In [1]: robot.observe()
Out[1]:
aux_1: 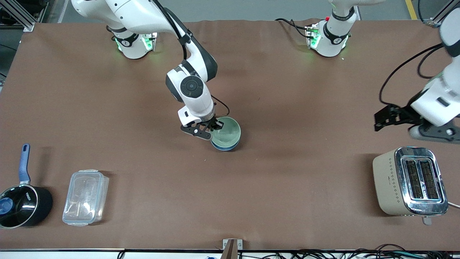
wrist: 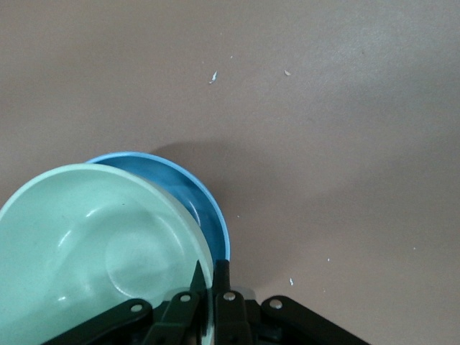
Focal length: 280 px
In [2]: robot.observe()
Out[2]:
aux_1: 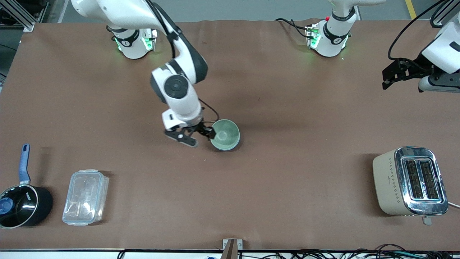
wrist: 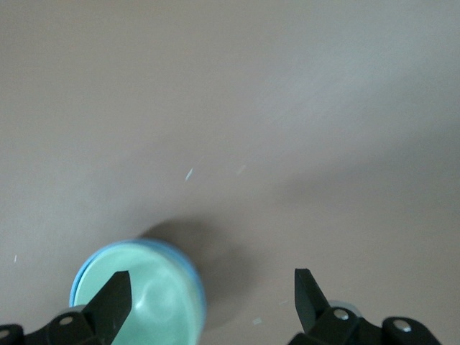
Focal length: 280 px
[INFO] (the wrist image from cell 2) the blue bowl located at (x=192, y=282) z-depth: 276 mm
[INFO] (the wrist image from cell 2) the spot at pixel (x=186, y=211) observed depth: 313 mm
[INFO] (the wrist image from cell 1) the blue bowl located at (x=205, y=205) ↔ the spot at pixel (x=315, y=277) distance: 115 mm
